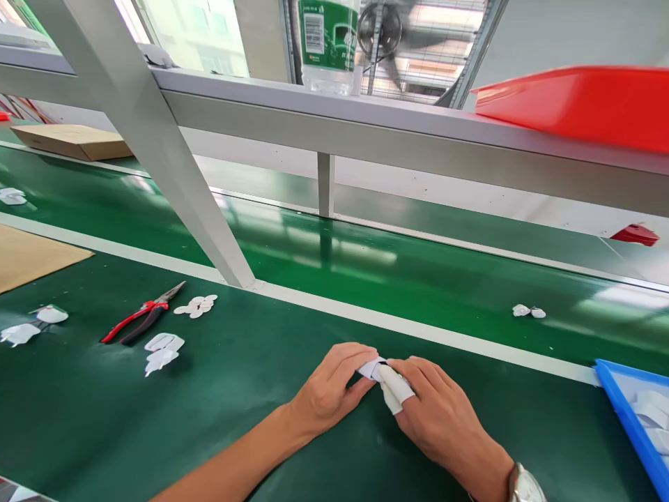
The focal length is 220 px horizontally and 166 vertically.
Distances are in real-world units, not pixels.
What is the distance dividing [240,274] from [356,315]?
0.28 metres

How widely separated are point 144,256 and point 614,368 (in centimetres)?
102.9

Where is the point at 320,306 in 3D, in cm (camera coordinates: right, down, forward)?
(-2.6, 15.6, 48.1)

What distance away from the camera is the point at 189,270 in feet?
1.85

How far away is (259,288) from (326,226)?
0.42 m

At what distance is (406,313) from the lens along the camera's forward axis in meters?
0.49

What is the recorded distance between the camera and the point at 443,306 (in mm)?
513

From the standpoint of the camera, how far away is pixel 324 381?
10.60 inches

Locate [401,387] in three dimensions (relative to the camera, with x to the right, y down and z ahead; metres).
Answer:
(0.078, 0.209, 0.243)

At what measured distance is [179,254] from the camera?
0.71 metres

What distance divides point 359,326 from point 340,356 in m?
0.16

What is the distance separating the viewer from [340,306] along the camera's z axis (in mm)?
472

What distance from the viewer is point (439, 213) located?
104.5 cm

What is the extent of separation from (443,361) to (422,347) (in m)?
0.05

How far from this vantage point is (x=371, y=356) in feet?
0.96

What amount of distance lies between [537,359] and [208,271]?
741 mm

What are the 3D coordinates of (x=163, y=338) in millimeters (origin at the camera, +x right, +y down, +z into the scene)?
(-280, 194, 423)

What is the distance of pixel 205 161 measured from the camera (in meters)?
1.28
